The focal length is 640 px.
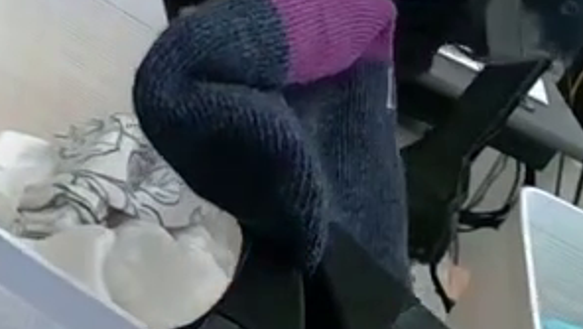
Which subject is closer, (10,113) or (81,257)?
(81,257)

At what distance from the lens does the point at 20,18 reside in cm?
51.8

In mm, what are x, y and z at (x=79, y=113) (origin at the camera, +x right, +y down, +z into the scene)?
(-184, -44, 537)

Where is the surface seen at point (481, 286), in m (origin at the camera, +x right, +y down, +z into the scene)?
(0.132, 0.086, 0.470)

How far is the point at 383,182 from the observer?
0.419ft

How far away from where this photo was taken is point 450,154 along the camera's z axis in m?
0.605

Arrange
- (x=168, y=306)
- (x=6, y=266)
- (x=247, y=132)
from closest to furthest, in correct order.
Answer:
1. (x=247, y=132)
2. (x=6, y=266)
3. (x=168, y=306)

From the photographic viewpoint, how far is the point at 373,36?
0.404 ft

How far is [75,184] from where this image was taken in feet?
1.078

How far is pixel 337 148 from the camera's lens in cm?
12.1

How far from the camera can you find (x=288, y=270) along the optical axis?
89 mm

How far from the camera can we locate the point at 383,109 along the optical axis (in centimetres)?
12.8

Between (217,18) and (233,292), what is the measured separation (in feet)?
0.145

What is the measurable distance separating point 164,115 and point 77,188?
0.249 meters

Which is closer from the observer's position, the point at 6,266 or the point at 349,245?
the point at 349,245

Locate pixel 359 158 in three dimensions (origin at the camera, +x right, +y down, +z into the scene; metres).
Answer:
(0.013, -0.001, 0.124)

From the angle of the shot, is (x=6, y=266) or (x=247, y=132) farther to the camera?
(x=6, y=266)

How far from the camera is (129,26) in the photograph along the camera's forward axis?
1.642ft

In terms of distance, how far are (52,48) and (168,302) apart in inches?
11.45

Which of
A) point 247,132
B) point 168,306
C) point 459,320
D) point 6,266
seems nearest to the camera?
point 247,132

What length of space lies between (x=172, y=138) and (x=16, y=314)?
174mm

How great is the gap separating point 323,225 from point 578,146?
950 mm

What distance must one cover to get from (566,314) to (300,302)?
1.647 ft
